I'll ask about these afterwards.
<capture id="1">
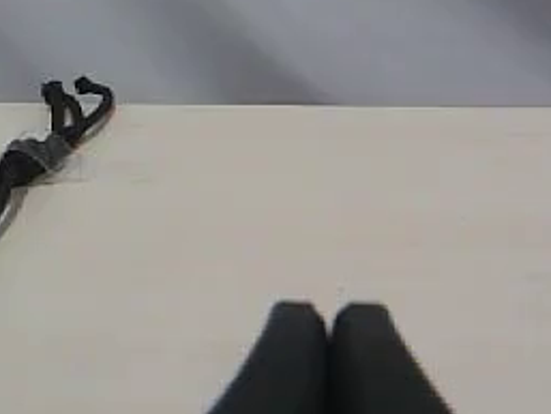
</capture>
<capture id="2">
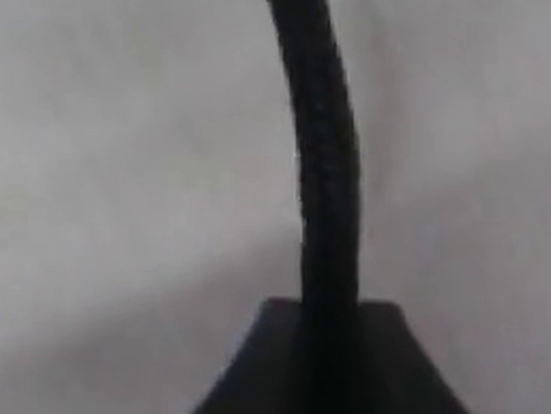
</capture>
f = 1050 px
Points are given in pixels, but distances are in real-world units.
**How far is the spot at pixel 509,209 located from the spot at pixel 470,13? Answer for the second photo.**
about 27 mm

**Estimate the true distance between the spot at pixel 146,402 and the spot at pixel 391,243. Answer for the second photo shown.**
about 42 mm

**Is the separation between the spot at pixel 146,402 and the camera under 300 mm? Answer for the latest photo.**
yes

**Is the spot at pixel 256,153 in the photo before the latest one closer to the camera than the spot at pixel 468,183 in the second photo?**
no

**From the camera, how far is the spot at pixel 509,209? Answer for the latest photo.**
about 141 mm

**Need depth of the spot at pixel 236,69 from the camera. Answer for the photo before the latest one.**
about 1055 mm

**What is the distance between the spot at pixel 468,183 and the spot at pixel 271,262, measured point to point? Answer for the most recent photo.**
about 29 mm

